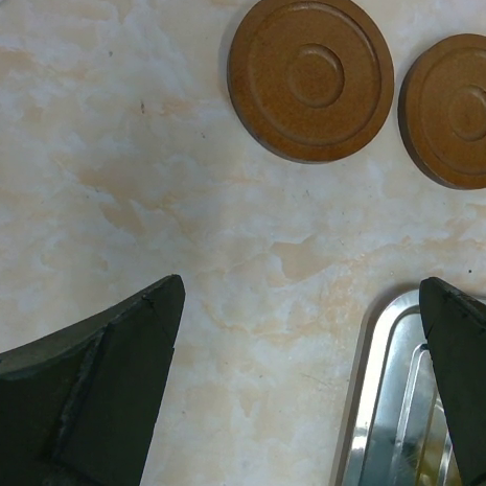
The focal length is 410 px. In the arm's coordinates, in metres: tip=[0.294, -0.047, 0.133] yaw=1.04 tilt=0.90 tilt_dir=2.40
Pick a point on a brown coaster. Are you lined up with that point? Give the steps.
Brown coaster: at (310, 68)
Spot straight below the gripper: (256, 266)
Error right in the picture ≈ 0.034 m
Error up in the picture ≈ 0.126 m
Picture right, in the arm's axes = (cos(yaw), sin(yaw)) = (cos(1.04), sin(1.04)) = (0.506, 0.862)
Picture up, in the arm's axes = (-sin(yaw), cos(yaw)) = (-0.862, 0.506)
Move = error right × picture right + error up × picture up = 0.034 × (0.506, 0.862) + 0.126 × (-0.862, 0.506) = (-0.091, 0.093) m
New position = tip + move = (0.294, -0.047) + (-0.091, 0.093) = (0.203, 0.046) m
Length of the move = √((-0.091)² + 0.093²) = 0.130 m
Lined up (within 0.02 m)? 0.130 ≥ 0.02, so no
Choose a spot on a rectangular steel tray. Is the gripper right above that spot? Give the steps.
Rectangular steel tray: at (394, 443)
Spot straight below the gripper: (256, 266)
Error right in the picture ≈ 0.102 m
Error up in the picture ≈ -0.133 m
Picture right, in the arm's axes = (cos(yaw), sin(yaw)) = (cos(1.04), sin(1.04)) = (0.506, 0.862)
Picture up, in the arm's axes = (-sin(yaw), cos(yaw)) = (-0.862, 0.506)
Move = error right × picture right + error up × picture up = 0.102 × (0.506, 0.862) + (-0.133) × (-0.862, 0.506) = (0.166, 0.021) m
New position = tip + move = (0.294, -0.047) + (0.166, 0.021) = (0.460, -0.026) m
Length of the move = √(0.166² + 0.021²) = 0.167 m
Lined up (within 0.02 m)? 0.167 ≥ 0.02, so no
